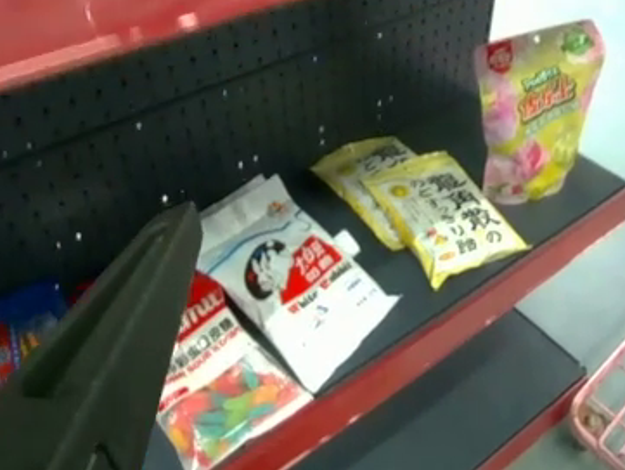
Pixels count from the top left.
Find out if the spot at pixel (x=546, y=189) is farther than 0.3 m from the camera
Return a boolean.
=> True
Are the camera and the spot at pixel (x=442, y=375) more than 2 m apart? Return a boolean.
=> False
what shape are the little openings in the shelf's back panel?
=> small and round
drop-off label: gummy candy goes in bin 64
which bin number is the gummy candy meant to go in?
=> bin 64
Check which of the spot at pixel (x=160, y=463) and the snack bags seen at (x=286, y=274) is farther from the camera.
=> snack bags seen at (x=286, y=274)
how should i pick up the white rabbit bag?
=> grip it gently by an edge and lift slowly so the packaging doesn't tear.
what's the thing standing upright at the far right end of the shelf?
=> it's a pink and yellow-green snack pouch.
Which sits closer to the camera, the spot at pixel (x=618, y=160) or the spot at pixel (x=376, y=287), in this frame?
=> spot at pixel (x=376, y=287)
